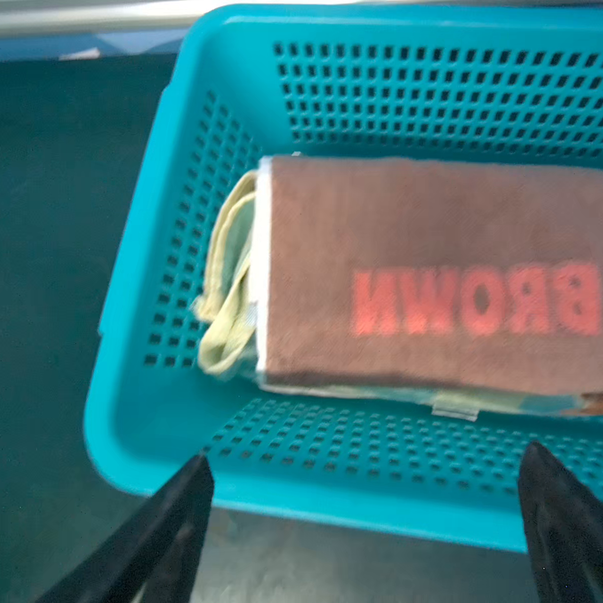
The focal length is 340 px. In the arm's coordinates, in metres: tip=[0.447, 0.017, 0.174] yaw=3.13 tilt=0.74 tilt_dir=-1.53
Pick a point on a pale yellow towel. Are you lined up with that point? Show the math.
Pale yellow towel: pixel (225, 292)
Where the gripper would land if it went straight down: (356, 426)
Error right in the image ≈ -0.080 m
Error up in the image ≈ 0.075 m
Image right, in the arm's axes = (cos(yaw), sin(yaw)) = (cos(3.13), sin(3.13)) = (-1.000, 0.012)
Image up, in the arm's axes = (-sin(yaw), cos(yaw)) = (-0.012, -1.000)
Move = error right × image right + error up × image up = -0.080 × (-1.000, 0.012) + 0.075 × (-0.012, -1.000) = (0.079, -0.076) m
Goal = tip + move = (0.447, 0.017) + (0.079, -0.076) = (0.526, -0.059) m
Distance to move = √(0.079² + (-0.076)²) = 0.110 m
Lined up (within 0.02 m)? 0.110 ≥ 0.02, so no
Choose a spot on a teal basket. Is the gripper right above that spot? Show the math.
Teal basket: pixel (387, 501)
Where the gripper would land if it went straight down: (356, 426)
Error right in the image ≈ 0.015 m
Error up in the image ≈ -0.023 m
Image right, in the arm's axes = (cos(yaw), sin(yaw)) = (cos(3.13), sin(3.13)) = (-1.000, 0.012)
Image up, in the arm's axes = (-sin(yaw), cos(yaw)) = (-0.012, -1.000)
Move = error right × image right + error up × image up = 0.015 × (-1.000, 0.012) + (-0.023) × (-0.012, -1.000) = (-0.015, 0.023) m
Goal = tip + move = (0.447, 0.017) + (-0.015, 0.023) = (0.432, 0.040) m
Distance to move = √((-0.015)² + 0.023²) = 0.027 m
Lined up (within 0.02 m)? 0.027 ≥ 0.02, so no
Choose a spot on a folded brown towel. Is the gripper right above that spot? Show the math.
Folded brown towel: pixel (477, 272)
Where the gripper would land if it went straight down: (356, 426)
Error right in the image ≈ 0.076 m
Error up in the image ≈ 0.084 m
Image right, in the arm's axes = (cos(yaw), sin(yaw)) = (cos(3.13), sin(3.13)) = (-1.000, 0.012)
Image up, in the arm's axes = (-sin(yaw), cos(yaw)) = (-0.012, -1.000)
Move = error right × image right + error up × image up = 0.076 × (-1.000, 0.012) + 0.084 × (-0.012, -1.000) = (-0.077, -0.083) m
Goal = tip + move = (0.447, 0.017) + (-0.077, -0.083) = (0.370, -0.066) m
Distance to move = √((-0.077)² + (-0.083)²) = 0.113 m
Lined up (within 0.02 m)? 0.113 ≥ 0.02, so no
